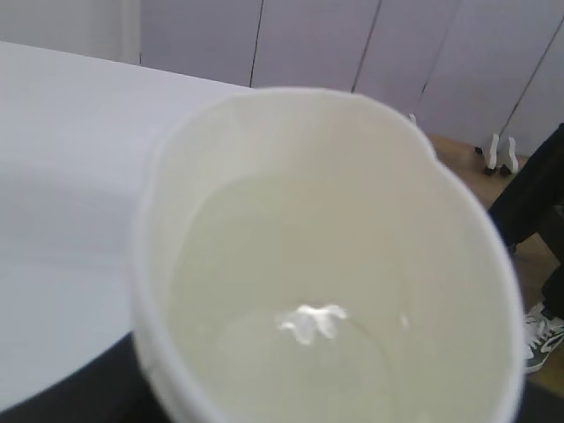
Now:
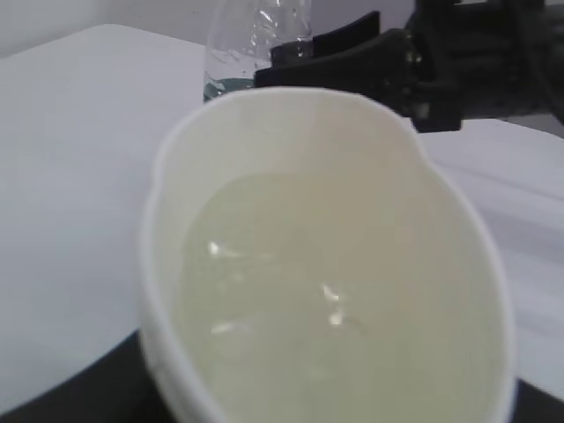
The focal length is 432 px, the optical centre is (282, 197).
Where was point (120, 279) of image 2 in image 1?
out of view
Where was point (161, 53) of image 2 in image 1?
out of view
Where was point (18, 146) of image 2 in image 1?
out of view
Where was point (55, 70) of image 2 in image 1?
out of view
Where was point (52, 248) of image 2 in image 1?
out of view
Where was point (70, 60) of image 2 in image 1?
out of view
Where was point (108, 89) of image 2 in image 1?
out of view
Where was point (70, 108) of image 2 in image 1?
out of view
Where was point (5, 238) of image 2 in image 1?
out of view
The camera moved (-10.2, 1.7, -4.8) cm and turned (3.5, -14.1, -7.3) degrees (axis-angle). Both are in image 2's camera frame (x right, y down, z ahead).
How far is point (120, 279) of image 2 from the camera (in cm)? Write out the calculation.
Same point in image 1: out of view, so can't triangulate
Depth ≈ 22.0 cm
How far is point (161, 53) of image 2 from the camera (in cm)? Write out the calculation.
Same point in image 1: out of view, so can't triangulate
Depth ≈ 48.2 cm
